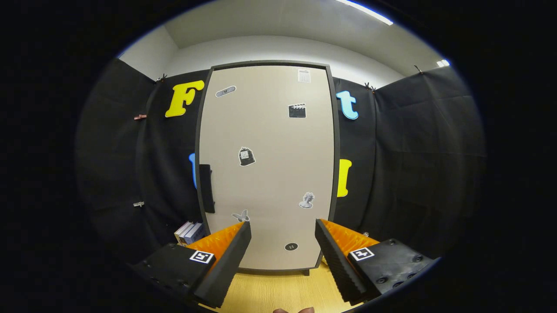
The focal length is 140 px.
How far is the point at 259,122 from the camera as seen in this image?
35.7 centimetres

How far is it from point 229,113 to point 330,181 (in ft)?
1.158

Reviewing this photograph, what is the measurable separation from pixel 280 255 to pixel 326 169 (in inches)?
14.61

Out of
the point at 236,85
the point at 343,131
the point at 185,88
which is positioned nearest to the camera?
the point at 236,85

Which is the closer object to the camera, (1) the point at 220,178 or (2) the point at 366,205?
(1) the point at 220,178

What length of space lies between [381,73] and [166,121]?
2143mm

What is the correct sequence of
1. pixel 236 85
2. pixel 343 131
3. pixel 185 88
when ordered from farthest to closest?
pixel 343 131, pixel 185 88, pixel 236 85

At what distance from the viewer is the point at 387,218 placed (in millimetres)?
831

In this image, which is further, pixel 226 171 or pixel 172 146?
pixel 172 146

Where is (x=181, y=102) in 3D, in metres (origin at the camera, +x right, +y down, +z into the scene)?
(-0.662, -0.450, 0.690)

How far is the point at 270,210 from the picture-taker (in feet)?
1.231

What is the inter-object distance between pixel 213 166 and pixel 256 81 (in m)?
0.304

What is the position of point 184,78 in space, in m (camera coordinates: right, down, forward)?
(-0.719, -0.707, 0.676)

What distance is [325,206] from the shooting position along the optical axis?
0.382m

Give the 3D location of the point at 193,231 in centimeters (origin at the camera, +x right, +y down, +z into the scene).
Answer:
(-36.4, 32.9, 43.5)

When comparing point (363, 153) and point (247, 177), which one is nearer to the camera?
point (247, 177)

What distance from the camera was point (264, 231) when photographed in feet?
1.244

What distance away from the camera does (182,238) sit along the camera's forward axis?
375 mm

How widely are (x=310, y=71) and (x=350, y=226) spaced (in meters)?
1.313

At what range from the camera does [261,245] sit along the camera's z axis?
0.383 meters

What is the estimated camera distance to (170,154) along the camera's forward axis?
70.2 centimetres

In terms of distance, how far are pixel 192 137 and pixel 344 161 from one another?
41.49 inches

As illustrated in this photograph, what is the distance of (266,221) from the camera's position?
0.377 m
